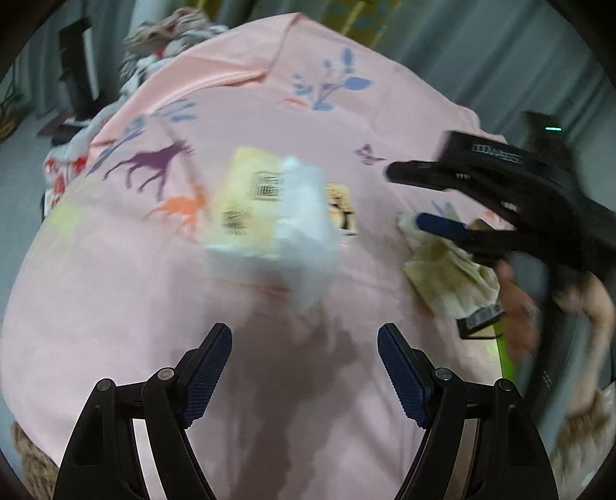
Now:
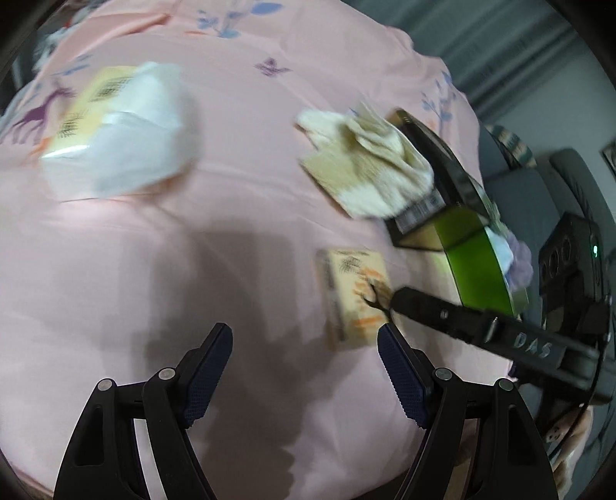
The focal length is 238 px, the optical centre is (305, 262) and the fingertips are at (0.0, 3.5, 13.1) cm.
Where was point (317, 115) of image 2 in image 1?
[414, 220]
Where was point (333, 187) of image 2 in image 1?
[427, 293]
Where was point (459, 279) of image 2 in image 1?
[504, 362]
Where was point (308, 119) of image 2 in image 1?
[407, 223]
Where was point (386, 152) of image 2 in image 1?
[469, 267]
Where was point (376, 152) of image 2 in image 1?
[461, 266]
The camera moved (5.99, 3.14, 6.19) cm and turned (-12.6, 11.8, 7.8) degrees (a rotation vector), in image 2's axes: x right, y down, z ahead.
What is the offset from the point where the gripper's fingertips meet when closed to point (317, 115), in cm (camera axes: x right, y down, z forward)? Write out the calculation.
Match in image 1: (414, 220)
Lens distortion: too large to triangulate
Depth by eye ≈ 24.5 cm
Right of the camera ≈ 1.4 cm
Down from the camera ≈ -17.6 cm
Offset = (right, down, depth) - fingertips = (1.4, -17.6, 24.5) - (0.0, 3.5, 13.1) = (1.4, -21.1, 11.4) cm
Would the fingertips close on that exact spot? no
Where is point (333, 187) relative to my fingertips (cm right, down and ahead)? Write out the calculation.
Match in image 1: (427, 293)
Lens distortion: too large to triangulate
Depth by eye ≈ 20.7 cm
Right of the camera ≈ 2.6 cm
Down from the camera ≈ -6.8 cm
Offset = (right, down, depth) - fingertips = (2.6, -6.8, 20.7) - (0.0, 3.5, 13.1) = (2.6, -10.3, 7.6) cm
Would the fingertips close on that exact spot? no
